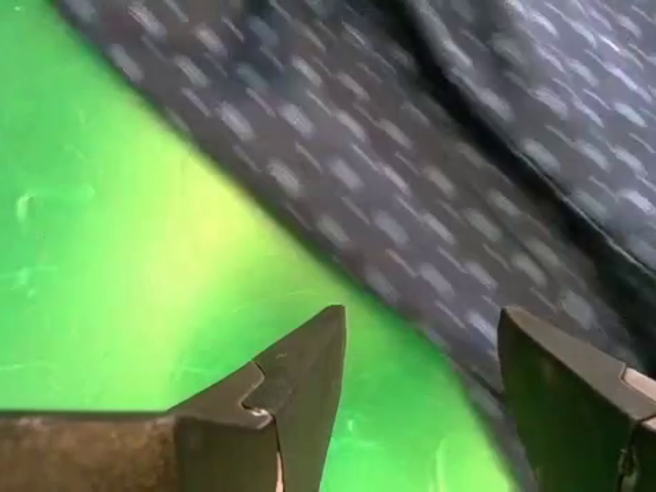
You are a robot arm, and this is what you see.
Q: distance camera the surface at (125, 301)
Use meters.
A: 0.12
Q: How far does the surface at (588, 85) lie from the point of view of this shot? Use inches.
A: 6
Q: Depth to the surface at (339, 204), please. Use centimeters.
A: 13
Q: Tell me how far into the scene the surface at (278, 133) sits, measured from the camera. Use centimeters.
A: 13
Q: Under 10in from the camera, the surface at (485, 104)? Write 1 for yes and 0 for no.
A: 1
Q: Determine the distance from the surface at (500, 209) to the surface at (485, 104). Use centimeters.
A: 3
